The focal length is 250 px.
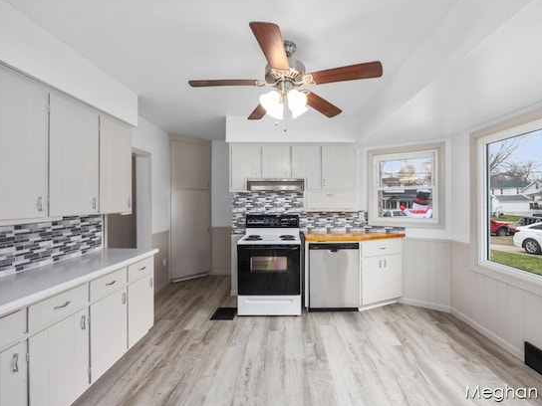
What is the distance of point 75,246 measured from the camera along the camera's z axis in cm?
240

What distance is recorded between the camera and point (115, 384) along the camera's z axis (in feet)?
6.55

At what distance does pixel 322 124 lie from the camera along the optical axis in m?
3.39

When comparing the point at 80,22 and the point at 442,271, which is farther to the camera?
the point at 442,271

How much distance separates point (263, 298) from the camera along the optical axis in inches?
118

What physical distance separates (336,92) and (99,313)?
9.05 ft

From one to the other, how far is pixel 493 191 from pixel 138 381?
3.65 meters

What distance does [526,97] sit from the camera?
1.76 m

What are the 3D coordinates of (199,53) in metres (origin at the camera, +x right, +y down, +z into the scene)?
(-0.52, -1.12, 1.92)

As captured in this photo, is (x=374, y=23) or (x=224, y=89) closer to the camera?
(x=374, y=23)

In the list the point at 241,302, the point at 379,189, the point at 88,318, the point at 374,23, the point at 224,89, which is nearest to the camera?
the point at 374,23

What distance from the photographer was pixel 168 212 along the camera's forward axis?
4.18m

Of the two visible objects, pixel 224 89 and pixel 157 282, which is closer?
pixel 224 89

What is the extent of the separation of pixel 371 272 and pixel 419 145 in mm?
1771

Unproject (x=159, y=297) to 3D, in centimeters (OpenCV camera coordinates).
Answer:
(-154, 132, 371)

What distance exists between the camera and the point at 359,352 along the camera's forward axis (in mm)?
2246

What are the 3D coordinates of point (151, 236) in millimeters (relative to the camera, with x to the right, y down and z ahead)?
(-1646, 462, 3698)

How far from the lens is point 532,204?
82.3 inches

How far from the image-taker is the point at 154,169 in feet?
12.5

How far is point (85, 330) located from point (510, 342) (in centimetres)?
342

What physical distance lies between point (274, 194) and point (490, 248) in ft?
8.66

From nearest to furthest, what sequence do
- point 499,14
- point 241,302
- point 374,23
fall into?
point 499,14, point 374,23, point 241,302

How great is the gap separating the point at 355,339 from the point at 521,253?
1.75m
